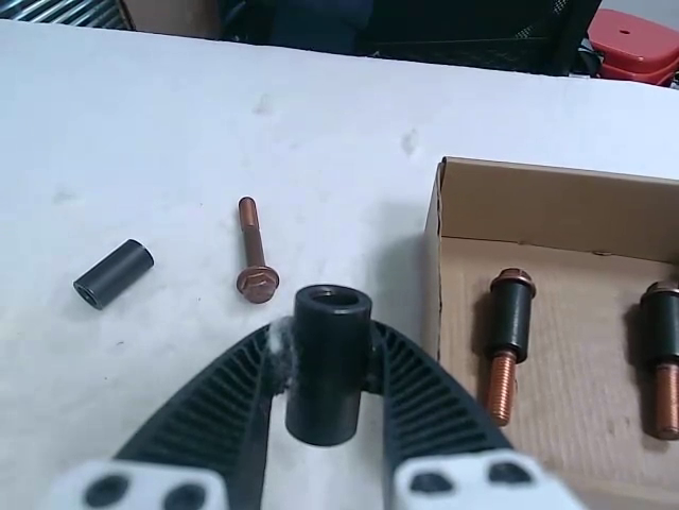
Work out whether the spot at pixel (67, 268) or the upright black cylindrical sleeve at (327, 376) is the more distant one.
The spot at pixel (67, 268) is deeper.
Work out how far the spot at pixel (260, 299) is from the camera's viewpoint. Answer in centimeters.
Roughly 23.5 cm.
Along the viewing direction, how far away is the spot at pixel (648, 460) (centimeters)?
18.6 cm, roughly.
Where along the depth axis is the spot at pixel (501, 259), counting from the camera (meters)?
The depth is 0.254 m.
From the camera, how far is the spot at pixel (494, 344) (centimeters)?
About 20.6 cm.
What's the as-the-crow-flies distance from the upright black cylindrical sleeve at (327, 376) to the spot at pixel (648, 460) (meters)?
About 0.149 m.
